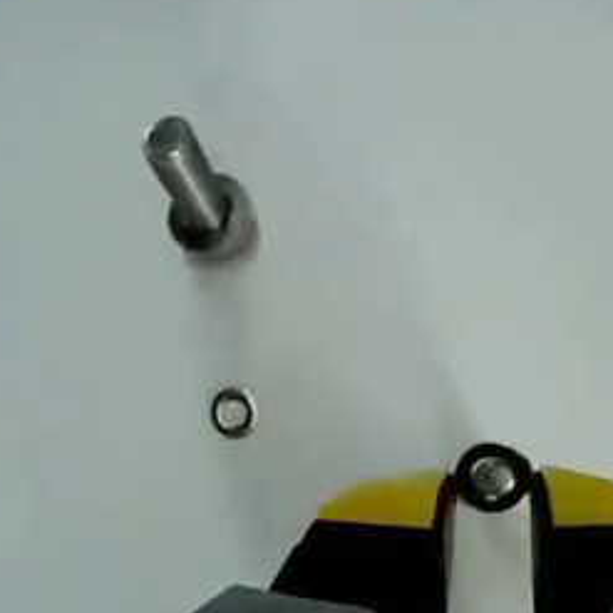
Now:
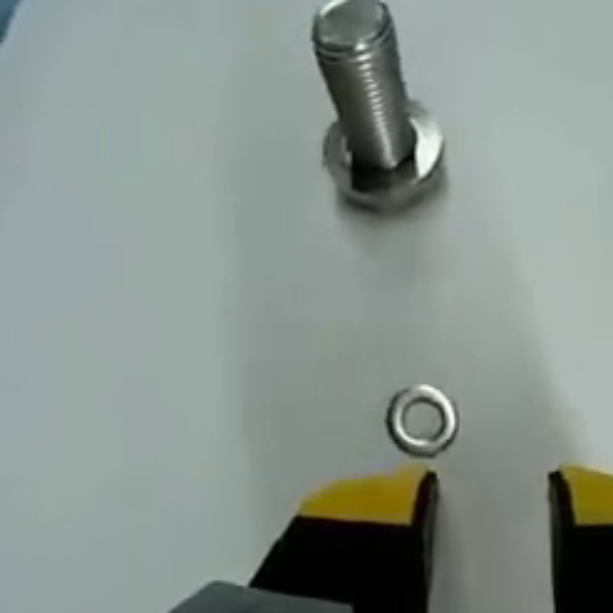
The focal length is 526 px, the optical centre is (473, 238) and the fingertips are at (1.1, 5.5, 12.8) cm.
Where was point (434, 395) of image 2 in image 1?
[244, 395]
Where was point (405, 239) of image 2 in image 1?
[229, 280]
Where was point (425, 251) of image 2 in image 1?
[244, 289]
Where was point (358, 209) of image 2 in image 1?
[194, 257]
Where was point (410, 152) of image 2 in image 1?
[226, 218]
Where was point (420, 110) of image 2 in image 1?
[235, 184]
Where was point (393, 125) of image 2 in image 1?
[209, 200]
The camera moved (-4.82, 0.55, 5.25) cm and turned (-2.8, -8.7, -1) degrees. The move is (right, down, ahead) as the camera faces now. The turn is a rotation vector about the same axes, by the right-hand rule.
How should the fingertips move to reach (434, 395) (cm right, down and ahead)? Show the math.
Match in image 1: (244, 395)
Lens distortion: too large to triangulate
Depth ≈ 13.9 cm
Right of the camera ≈ -1.1 cm
Down from the camera ≈ 4.3 cm
From the fingertips = (right, down, depth) − fingertips = (-1.1, 4.3, 13.9) − (1.1, 5.5, 12.8) = (-2.2, -1.2, 1.1) cm
If I closed now, would that point be between the fingertips? maybe
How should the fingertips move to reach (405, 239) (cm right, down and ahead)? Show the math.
Match in image 1: (229, 280)
Lens distortion: too large to triangulate
Depth ≈ 15.8 cm
Right of the camera = (x − centre x) × depth ÷ focal length = (405 − 473) × 15.8 ÷ 526 = -2.0 cm
Down from the camera = (y − centre y) × depth ÷ focal length = (239 − 238) × 15.8 ÷ 526 = 0.0 cm
From the fingertips = (right, down, depth) − fingertips = (-2.0, 0.0, 15.8) − (1.1, 5.5, 12.8) = (-3.1, -5.5, 3.0) cm
If I closed now, would that point be between the fingertips? no
